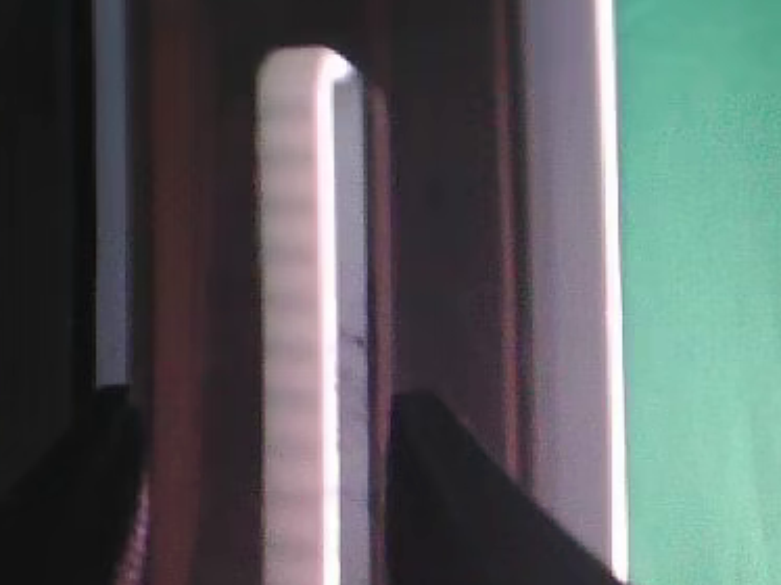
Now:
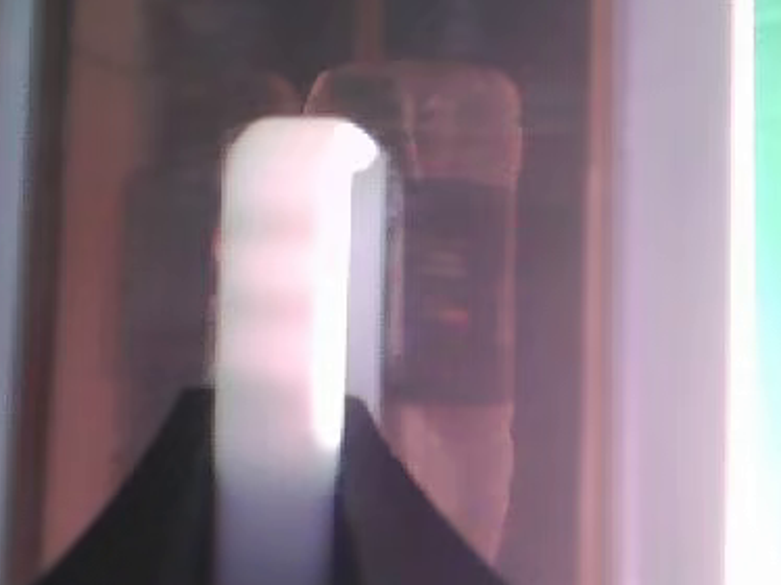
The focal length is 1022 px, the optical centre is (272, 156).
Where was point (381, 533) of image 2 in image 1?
on the gripper
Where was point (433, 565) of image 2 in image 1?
on the gripper
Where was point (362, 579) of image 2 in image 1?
on the gripper
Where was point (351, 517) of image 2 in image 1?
on the gripper
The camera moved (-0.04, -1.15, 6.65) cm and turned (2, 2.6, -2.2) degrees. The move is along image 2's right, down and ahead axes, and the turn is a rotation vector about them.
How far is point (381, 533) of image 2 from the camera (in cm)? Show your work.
Match in image 1: it moves with the camera, so can't triangulate
Depth by eye ≈ 8.4 cm
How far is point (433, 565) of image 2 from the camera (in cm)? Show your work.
Match in image 1: it moves with the camera, so can't triangulate
Depth by eye ≈ 8.0 cm
